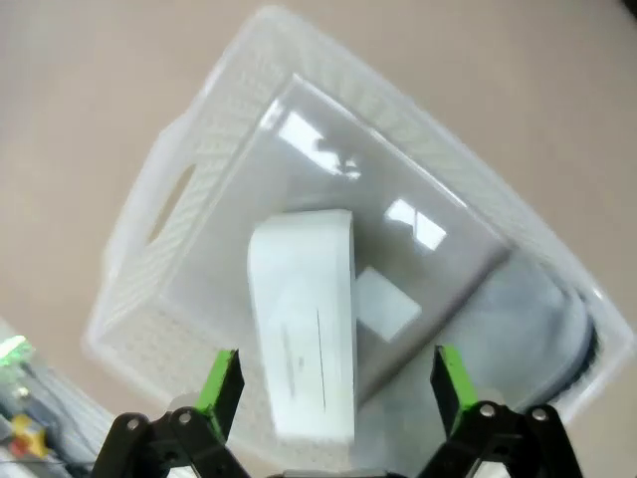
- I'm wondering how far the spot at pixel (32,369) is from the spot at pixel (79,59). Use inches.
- 21.4 inches
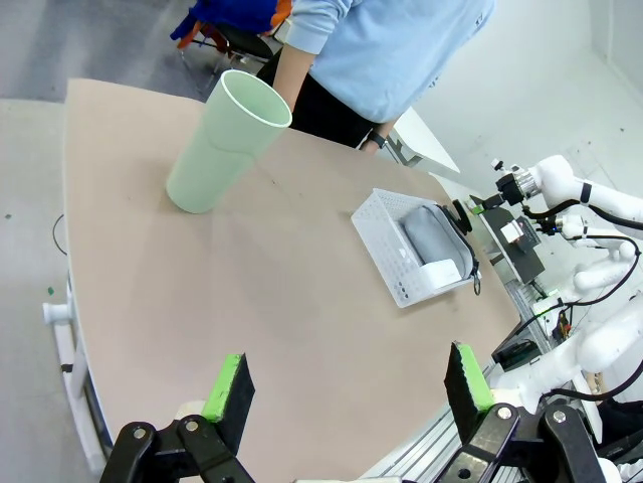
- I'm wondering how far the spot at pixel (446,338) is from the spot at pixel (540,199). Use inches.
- 120.8 inches
